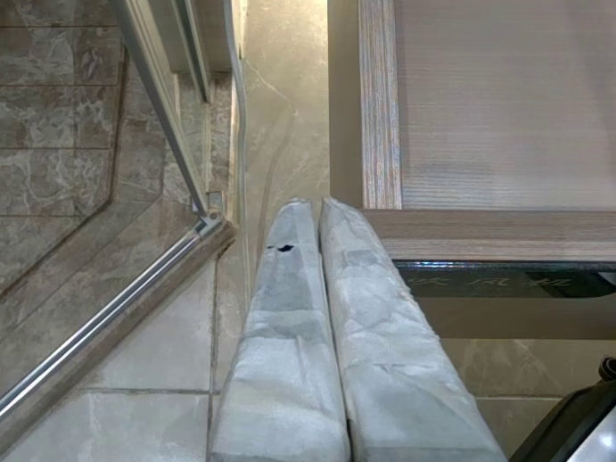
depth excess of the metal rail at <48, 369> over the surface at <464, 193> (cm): 12.6
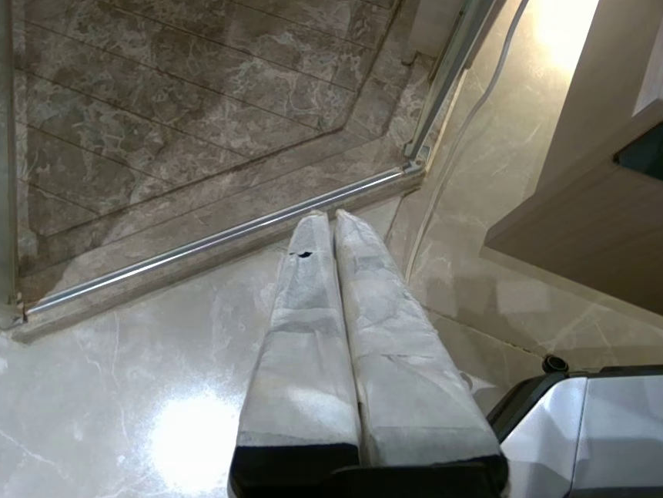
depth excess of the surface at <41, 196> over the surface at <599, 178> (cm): 28.0
